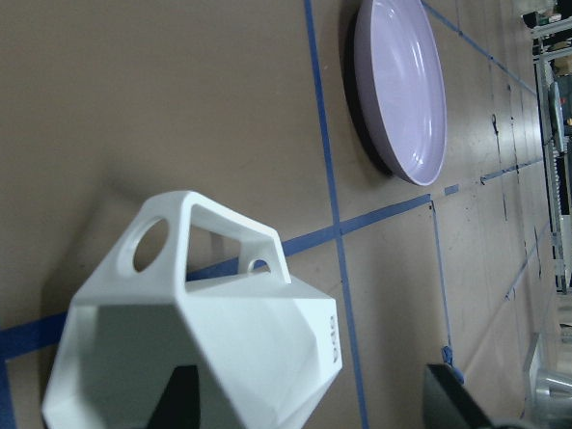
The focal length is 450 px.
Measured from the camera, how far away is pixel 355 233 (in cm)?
35.9

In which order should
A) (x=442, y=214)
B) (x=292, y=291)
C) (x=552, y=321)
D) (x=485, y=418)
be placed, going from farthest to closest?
(x=552, y=321) > (x=442, y=214) > (x=292, y=291) > (x=485, y=418)

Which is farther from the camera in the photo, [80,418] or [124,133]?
[124,133]

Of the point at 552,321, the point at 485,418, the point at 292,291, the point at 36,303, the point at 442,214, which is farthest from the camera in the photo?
the point at 552,321

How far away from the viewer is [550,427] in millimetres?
992

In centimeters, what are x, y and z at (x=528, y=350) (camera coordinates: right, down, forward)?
(57.0, 32.0, 105.2)

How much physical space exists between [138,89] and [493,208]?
784 mm

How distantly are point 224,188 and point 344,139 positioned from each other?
151 mm

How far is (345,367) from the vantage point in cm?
32.8

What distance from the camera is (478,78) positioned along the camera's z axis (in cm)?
82.3

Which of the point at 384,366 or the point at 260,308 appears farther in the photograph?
the point at 384,366

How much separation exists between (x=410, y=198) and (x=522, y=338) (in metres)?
0.710

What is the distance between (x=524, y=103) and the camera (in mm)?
1375

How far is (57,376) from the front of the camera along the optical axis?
5.90 inches

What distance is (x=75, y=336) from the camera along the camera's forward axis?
0.479 feet

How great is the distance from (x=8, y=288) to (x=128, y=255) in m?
0.041

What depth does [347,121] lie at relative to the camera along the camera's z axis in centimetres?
36.2

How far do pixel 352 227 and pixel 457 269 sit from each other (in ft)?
1.009

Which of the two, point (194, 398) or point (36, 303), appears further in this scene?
point (36, 303)

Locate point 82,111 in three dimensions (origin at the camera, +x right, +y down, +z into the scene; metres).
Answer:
(-0.079, -0.040, 0.173)

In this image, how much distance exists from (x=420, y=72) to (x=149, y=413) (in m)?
0.453

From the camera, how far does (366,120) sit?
1.201 ft

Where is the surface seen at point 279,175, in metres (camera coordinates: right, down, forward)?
(-0.004, -0.024, 0.279)
